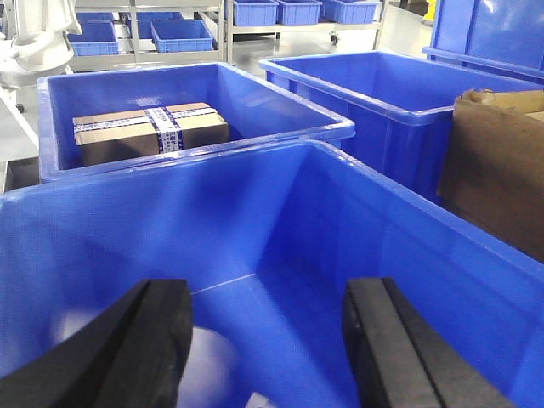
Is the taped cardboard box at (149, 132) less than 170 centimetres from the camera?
yes
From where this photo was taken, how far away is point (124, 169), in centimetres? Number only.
40.1
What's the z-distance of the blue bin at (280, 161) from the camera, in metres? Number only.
0.459
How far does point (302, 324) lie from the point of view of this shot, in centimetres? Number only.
43.4
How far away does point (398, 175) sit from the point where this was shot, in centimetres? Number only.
60.7
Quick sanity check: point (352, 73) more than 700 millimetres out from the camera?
yes
